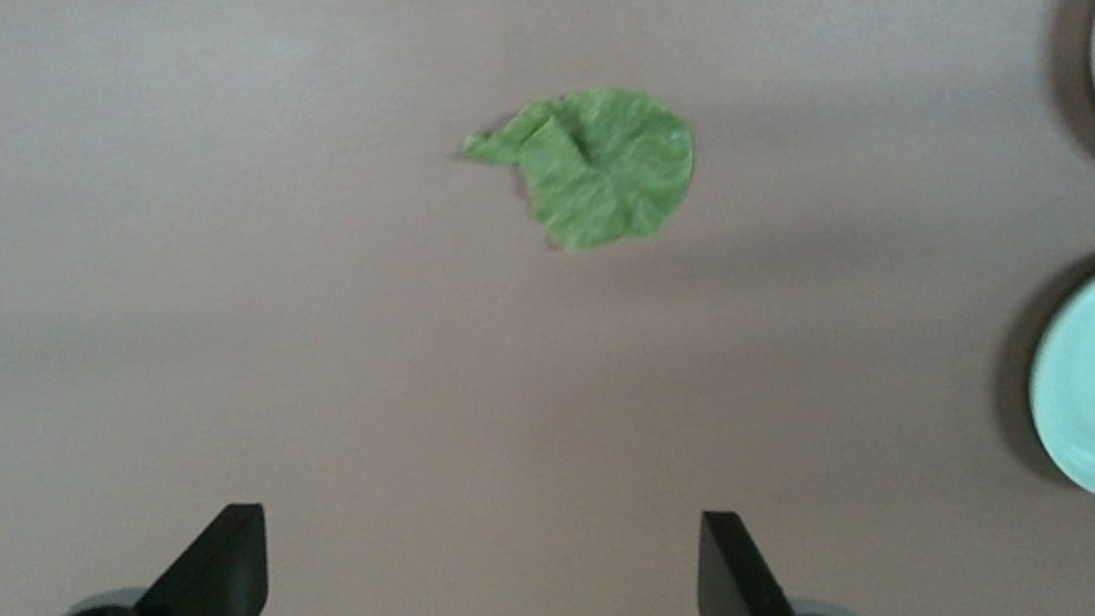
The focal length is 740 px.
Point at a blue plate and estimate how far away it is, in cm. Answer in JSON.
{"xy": [1084, 356], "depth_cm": 53.1}
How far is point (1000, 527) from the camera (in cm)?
57.7
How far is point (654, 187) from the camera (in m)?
0.498
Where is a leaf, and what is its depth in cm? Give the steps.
Location: (603, 156)
Edges: (568, 94), (596, 243)
Span in the image = sqrt((596 - 568)^2 + (243 - 94)^2) = 152 px
Actual span: about 10.2 cm
Distance from the camera = focal length * actual span / span in the image = 740 * 10.2 / 152 = 49.7 cm
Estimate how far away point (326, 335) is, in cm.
52.0
